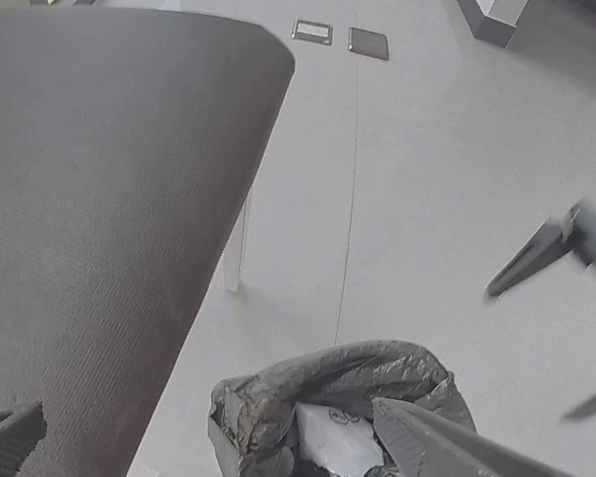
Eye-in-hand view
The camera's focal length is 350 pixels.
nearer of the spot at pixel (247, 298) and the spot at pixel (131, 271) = spot at pixel (131, 271)
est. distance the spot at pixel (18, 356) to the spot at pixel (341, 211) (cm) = 63.8
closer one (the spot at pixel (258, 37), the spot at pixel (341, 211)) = spot at pixel (258, 37)
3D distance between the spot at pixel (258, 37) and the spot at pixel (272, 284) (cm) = 44.9
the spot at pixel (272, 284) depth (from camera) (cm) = 60.4
